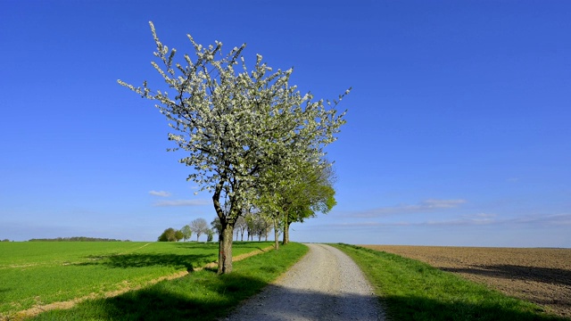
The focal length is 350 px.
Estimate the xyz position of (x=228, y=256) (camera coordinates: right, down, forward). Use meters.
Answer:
(-3.84, 6.50, 23.98)

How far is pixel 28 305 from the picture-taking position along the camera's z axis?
17.8 metres

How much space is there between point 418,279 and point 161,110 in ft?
66.3

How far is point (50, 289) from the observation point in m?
22.3

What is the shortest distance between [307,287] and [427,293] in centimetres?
630

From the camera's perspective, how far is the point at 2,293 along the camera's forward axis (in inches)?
838

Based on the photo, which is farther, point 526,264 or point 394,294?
point 526,264

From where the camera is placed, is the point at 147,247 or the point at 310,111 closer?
the point at 310,111

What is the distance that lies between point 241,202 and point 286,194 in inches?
924

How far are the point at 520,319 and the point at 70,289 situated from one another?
78.8 ft

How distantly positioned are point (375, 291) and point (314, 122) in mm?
11785

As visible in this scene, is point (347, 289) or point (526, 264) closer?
point (347, 289)

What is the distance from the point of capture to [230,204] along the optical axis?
2453 centimetres

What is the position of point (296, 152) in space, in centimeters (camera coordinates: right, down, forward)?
(77, -59, 2447)

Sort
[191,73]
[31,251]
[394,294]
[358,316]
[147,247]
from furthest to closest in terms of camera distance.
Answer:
[147,247]
[31,251]
[191,73]
[394,294]
[358,316]

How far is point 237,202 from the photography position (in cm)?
2320

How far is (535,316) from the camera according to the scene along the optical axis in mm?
14062

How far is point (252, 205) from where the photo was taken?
23.8m

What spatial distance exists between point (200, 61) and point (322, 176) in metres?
43.2

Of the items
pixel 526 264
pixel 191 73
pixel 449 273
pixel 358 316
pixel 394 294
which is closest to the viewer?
pixel 358 316

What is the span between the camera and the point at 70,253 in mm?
58000

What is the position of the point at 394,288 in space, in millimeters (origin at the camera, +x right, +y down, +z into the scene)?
(6076, 7118, 19672)

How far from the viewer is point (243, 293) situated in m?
17.3
